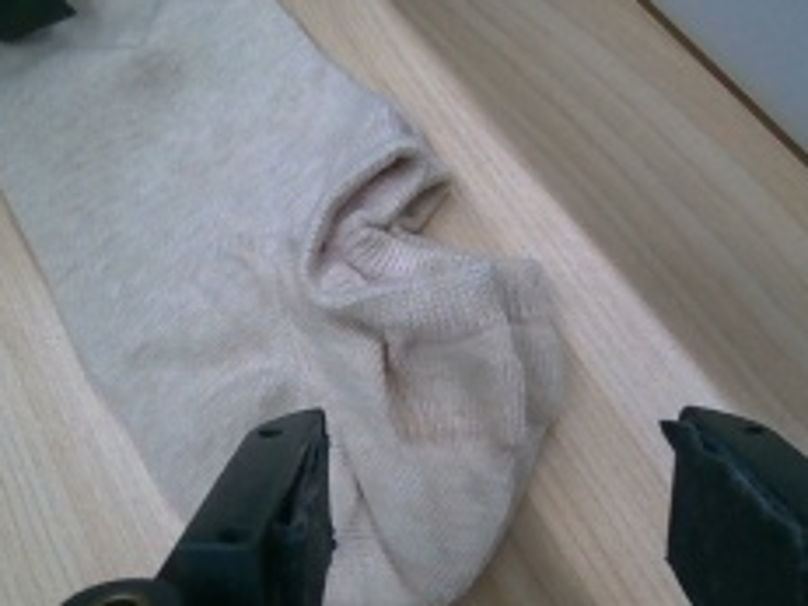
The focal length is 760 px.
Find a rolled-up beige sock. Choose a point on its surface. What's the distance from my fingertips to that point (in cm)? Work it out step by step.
Where the fingertips would meet: at (496, 457), depth ~ 11.2 cm
Rolled-up beige sock: at (222, 183), depth ~ 17.6 cm
Ahead = object depth - fingertip depth = 17.6 - 11.2 = 6.4 cm
Right of the fingertips ~ -5.8 cm
Down from the fingertips ~ -6.0 cm
Distance = sqrt(ahead**2 + right**2 + down**2) = sqrt(6.4**2 + (-5.8)**2 + (-6.0)**2) = 10.5 cm
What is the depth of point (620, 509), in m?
0.142
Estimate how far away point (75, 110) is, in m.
0.189
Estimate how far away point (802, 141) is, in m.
0.151
